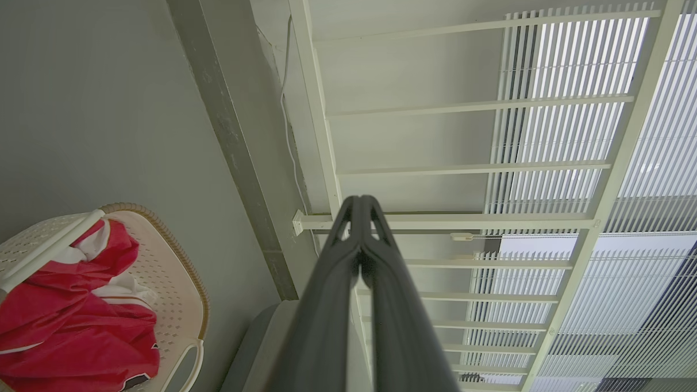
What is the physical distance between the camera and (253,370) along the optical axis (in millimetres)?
661

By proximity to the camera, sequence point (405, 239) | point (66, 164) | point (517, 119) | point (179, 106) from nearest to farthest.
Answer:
1. point (66, 164)
2. point (179, 106)
3. point (517, 119)
4. point (405, 239)

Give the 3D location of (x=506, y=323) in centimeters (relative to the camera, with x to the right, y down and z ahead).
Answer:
(70.0, 56.9, 123.2)

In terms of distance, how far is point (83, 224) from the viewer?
0.278 m

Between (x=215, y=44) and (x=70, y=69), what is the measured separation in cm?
29.2

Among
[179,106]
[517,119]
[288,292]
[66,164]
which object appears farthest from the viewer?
[288,292]

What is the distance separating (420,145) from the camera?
1.053 meters

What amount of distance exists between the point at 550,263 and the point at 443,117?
2.224 feet

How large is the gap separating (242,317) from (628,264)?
4.888ft

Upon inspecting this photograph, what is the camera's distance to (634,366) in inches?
55.89

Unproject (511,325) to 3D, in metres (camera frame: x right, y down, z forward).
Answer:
(0.713, 0.571, 1.218)

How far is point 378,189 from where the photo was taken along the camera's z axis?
114.3cm

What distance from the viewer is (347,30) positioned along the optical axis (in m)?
0.856

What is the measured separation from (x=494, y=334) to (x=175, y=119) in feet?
4.929

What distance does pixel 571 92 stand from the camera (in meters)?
0.776

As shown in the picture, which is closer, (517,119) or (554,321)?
(517,119)

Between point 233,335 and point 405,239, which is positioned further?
point 405,239

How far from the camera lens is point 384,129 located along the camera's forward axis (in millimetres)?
1038

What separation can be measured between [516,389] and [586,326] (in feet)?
1.515

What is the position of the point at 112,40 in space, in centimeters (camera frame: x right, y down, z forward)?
(-40.2, -26.5, 45.0)

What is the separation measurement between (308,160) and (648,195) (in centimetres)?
128.6

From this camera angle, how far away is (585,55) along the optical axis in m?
0.725

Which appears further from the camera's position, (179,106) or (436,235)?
(436,235)
